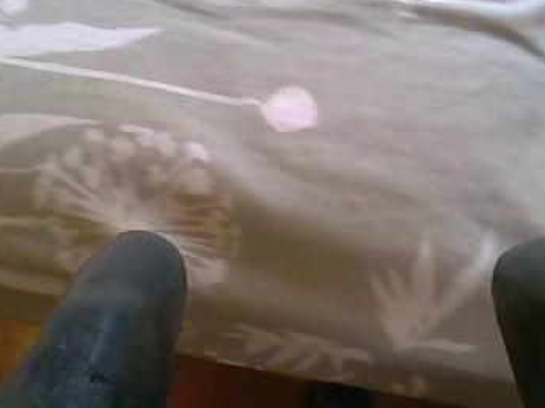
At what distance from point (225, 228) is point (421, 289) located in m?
0.076

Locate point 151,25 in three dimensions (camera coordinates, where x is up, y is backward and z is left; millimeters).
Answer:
(64, -232, 44)

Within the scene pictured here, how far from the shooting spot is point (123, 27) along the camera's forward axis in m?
0.232

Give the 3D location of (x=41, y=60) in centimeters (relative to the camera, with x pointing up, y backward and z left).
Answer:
(5.2, -23.2, 8.4)

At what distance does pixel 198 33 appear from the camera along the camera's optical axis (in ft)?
0.756

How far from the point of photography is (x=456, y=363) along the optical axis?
24.2 centimetres

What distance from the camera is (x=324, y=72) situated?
0.740 feet

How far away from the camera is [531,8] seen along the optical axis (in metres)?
0.227

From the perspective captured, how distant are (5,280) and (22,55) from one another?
8.7 centimetres

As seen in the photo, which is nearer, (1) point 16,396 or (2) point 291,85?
(1) point 16,396

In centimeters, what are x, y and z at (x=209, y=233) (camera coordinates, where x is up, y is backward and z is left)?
(-1.1, -23.4, 2.3)

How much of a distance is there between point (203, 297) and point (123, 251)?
0.502ft

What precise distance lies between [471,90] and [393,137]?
33 mm

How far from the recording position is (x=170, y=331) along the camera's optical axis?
8.8 cm

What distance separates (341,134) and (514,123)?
2.40 inches

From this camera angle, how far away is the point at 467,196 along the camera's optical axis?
21.9 centimetres

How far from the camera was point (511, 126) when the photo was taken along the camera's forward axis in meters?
0.219

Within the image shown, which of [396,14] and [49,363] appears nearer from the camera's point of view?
[49,363]

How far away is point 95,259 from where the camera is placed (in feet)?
0.298

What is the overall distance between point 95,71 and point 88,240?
63 millimetres
